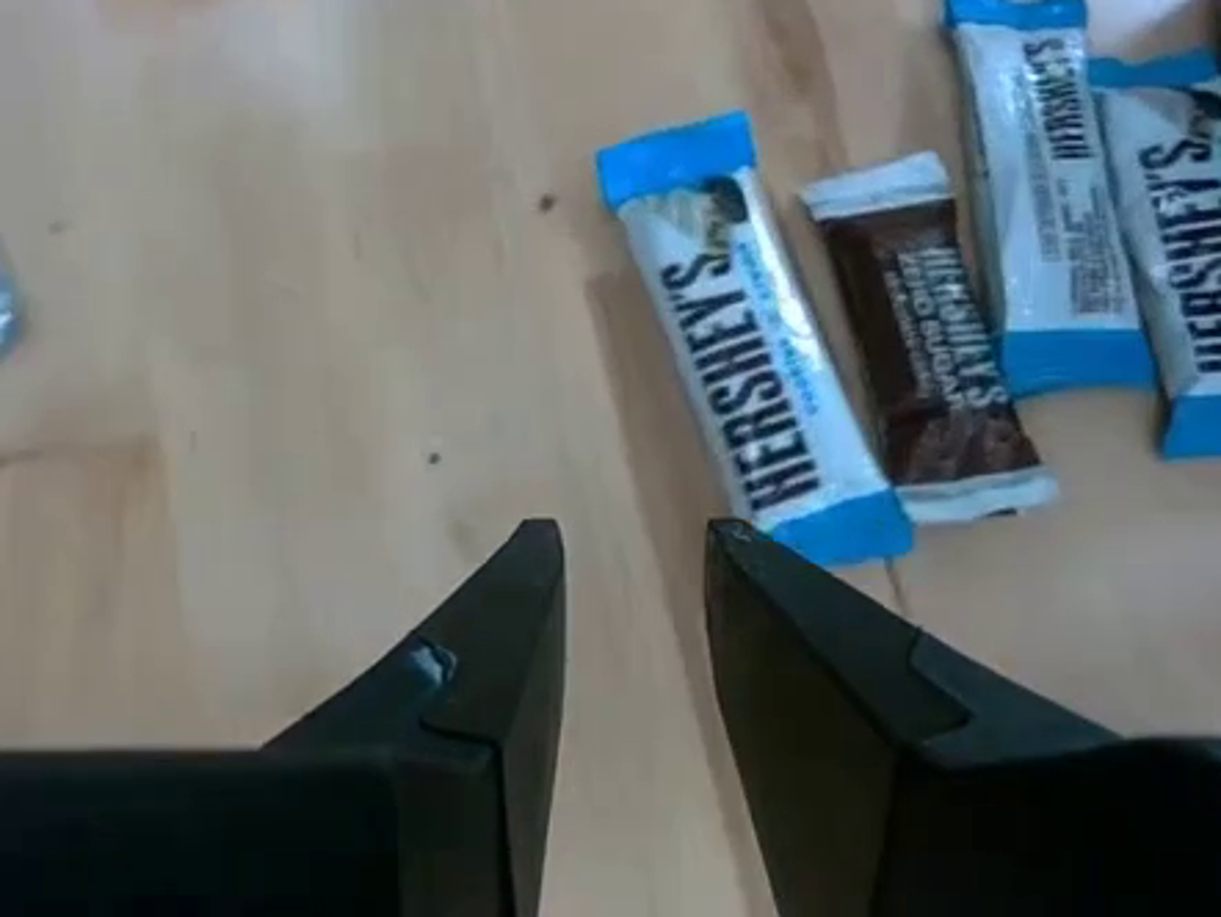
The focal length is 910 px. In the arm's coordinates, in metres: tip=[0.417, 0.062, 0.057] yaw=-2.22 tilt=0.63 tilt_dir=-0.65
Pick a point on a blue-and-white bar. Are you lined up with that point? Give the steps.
Blue-and-white bar: at (755, 338)
Going straight down, the gripper lands at: (626, 606)
Offset right in the picture ≈ 0.025 m
Offset up in the picture ≈ 0.050 m
Picture right, in the arm's axes = (cos(yaw), sin(yaw)) = (cos(-2.22), sin(-2.22)) = (-0.605, -0.797)
Picture up, in the arm's axes = (-sin(yaw), cos(yaw)) = (0.797, -0.605)
Move = offset right * picture right + offset up * picture up = 0.025 * (-0.605, -0.797) + 0.050 * (0.797, -0.605) = (0.025, -0.050) m
Target = tip + move = (0.417, 0.062) + (0.025, -0.050) = (0.442, 0.012) m
Distance to move = sqrt(0.025^2 + (-0.050)^2) = 0.056 m
Lined up (within 0.02 m)? 0.056 >= 0.02, so no
